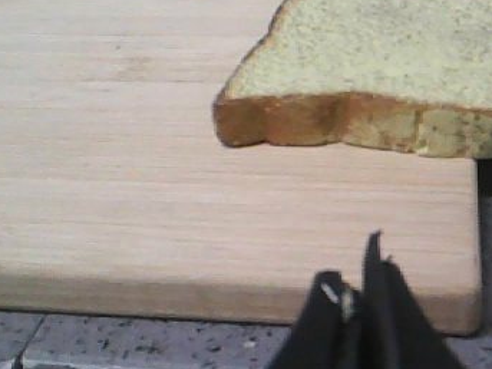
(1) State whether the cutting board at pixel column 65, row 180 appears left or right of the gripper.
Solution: Left
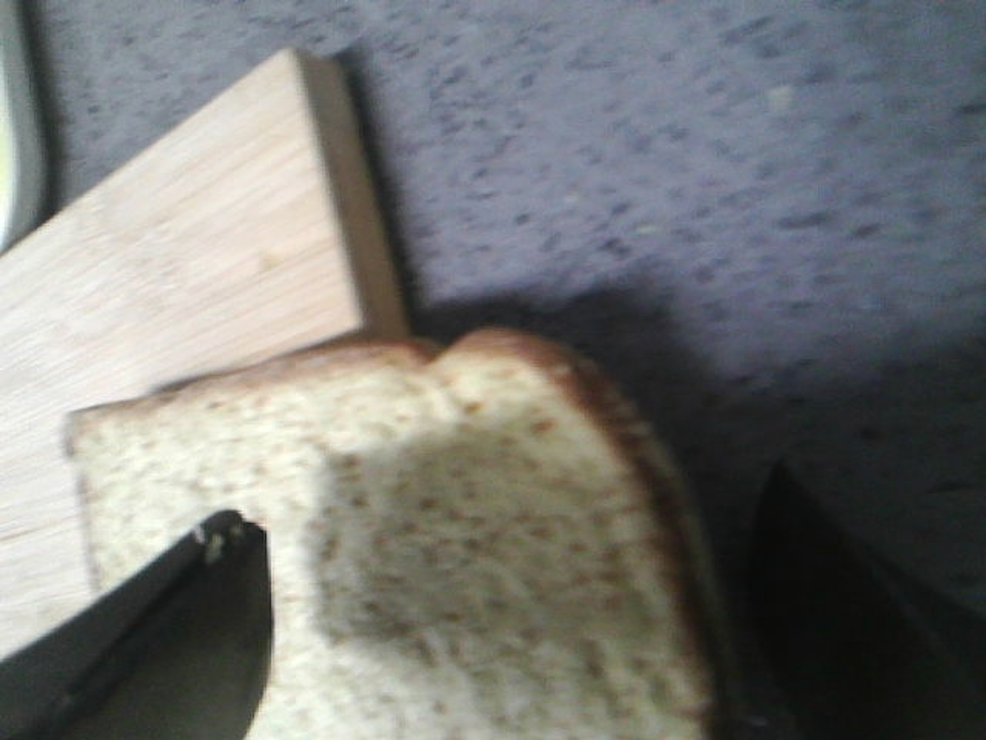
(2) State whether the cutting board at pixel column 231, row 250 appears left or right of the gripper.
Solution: Left
